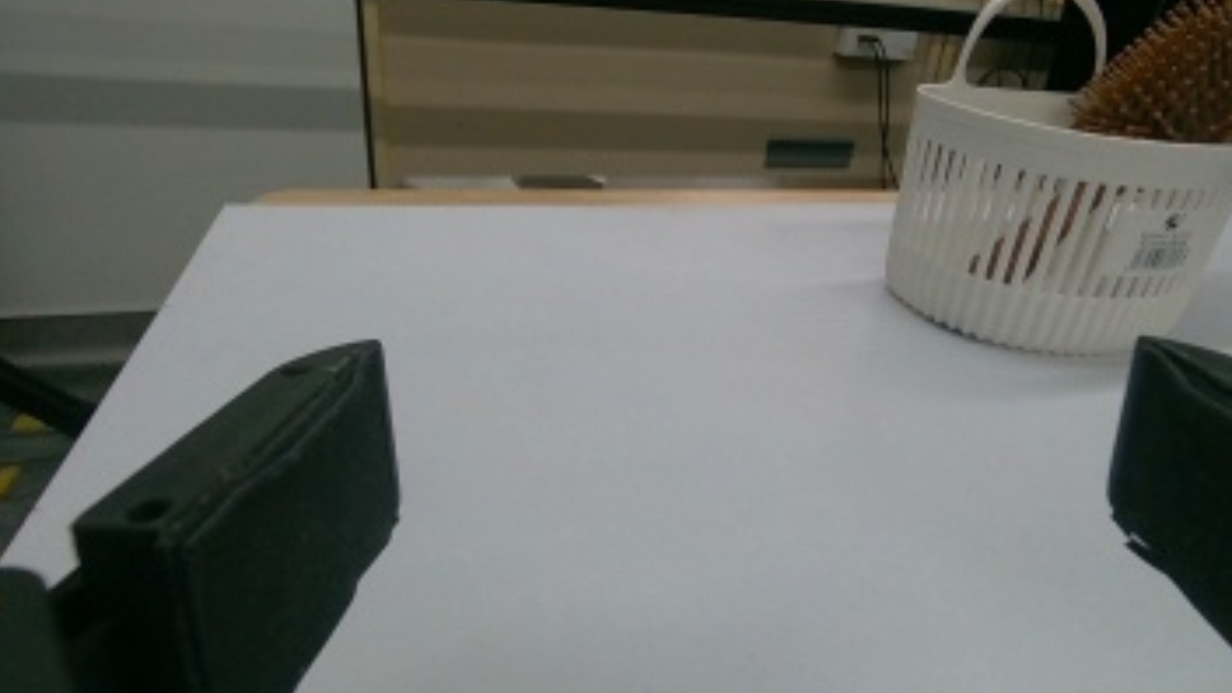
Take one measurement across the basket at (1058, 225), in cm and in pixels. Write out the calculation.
Physical span: about 14.6 cm
Edges: (913, 106), (1208, 254)
Apparent span = sqrt((1208 - 913)^2 + (254 - 106)^2) = 330 px
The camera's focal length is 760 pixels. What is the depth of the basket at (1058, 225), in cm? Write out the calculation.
Depth = focal length * physical span / apparent span = 760 * 14.6 / 330 = 33.6 cm
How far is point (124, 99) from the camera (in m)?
1.21
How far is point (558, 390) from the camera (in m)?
0.28
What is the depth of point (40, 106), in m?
1.18
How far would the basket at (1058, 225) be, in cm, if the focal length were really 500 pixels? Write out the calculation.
Depth = focal length * physical span / apparent span = 500 * 14.6 / 330 = 22.1 cm
